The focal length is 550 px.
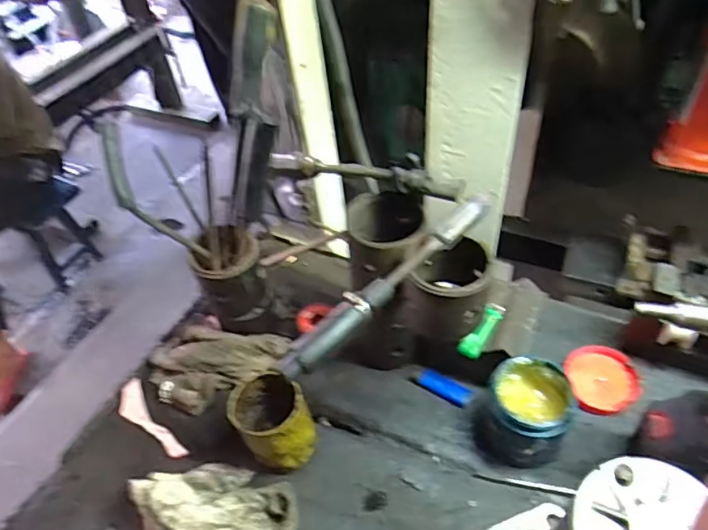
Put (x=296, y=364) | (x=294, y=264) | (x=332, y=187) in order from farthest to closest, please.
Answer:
(x=294, y=264)
(x=332, y=187)
(x=296, y=364)

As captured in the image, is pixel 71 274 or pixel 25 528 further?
pixel 71 274

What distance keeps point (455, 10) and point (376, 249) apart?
34.2 centimetres

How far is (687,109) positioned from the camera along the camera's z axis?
0.78 m

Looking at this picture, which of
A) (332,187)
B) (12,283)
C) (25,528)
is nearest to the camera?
(25,528)

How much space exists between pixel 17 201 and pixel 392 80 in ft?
4.90

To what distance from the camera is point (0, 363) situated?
2.10 metres

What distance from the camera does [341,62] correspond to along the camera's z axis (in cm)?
66.6

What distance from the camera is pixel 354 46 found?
227.0 centimetres

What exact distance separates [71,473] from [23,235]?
6.167 feet

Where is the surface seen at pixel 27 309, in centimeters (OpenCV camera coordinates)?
(-139.9, 19.5, 246.5)

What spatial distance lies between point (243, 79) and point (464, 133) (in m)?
0.37

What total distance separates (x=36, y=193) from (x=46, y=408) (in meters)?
0.85

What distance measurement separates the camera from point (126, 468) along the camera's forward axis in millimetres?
670

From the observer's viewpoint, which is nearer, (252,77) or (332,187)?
(252,77)

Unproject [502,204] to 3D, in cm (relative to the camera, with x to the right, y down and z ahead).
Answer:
(24.1, -9.8, 88.1)

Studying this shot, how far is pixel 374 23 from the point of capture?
221.6 cm

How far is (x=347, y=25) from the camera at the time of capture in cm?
222.9

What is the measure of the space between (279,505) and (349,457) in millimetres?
107

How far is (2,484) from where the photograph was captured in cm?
166.7

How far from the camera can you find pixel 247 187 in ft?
1.92

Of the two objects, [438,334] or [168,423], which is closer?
[438,334]

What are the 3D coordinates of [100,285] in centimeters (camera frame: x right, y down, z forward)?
(-117.8, 10.1, 265.7)
